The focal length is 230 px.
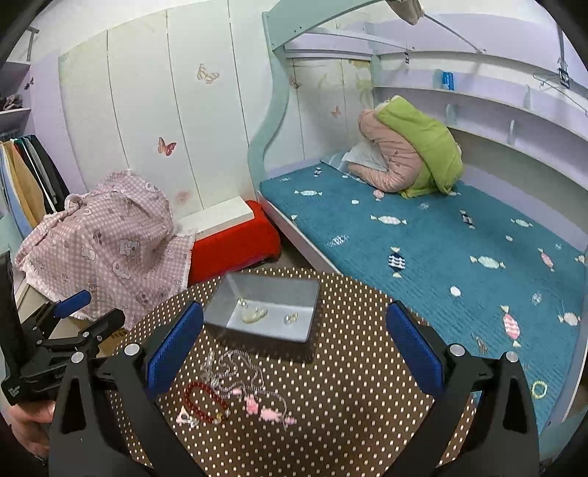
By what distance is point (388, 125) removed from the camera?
1.074 metres

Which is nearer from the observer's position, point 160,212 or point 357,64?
point 160,212

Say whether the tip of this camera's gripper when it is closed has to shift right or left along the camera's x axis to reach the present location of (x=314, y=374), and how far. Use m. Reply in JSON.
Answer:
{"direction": "right", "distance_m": 0.025}

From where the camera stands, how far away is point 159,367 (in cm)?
6.2

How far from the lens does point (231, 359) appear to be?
0.280 metres

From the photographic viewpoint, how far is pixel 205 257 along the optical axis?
4.061ft

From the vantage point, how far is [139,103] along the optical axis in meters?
0.931

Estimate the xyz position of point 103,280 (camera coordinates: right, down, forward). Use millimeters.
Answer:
(-689, 151, 594)

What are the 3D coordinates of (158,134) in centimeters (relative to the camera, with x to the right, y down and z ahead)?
(-81.8, -63.4, 108.6)

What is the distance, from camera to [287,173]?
1588 mm

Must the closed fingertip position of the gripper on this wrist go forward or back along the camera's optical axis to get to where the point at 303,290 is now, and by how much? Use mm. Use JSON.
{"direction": "forward", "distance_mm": 183}

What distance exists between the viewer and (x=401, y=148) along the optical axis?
1.041 meters

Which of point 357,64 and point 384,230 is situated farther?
point 357,64

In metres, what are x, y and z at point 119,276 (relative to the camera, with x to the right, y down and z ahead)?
(-0.643, 0.138, 0.649)

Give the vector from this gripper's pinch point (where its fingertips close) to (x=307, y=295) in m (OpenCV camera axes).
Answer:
(0.018, 0.044, 0.187)

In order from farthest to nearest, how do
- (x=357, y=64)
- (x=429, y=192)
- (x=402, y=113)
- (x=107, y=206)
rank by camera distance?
(x=357, y=64), (x=429, y=192), (x=402, y=113), (x=107, y=206)

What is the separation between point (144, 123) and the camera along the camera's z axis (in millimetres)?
1012

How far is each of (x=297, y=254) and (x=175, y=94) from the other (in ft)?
4.327

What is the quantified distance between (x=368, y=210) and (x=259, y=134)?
2.817 feet

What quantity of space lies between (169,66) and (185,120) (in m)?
0.394

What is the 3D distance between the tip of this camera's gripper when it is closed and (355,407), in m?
0.191

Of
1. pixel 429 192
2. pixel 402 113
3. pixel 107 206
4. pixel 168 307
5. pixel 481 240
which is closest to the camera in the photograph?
pixel 168 307

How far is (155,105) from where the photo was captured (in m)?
0.989

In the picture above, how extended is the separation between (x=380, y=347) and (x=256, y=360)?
0.170 meters

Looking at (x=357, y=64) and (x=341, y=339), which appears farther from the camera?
(x=357, y=64)

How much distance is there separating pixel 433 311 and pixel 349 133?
1528 mm

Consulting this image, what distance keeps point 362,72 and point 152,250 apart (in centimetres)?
194.4
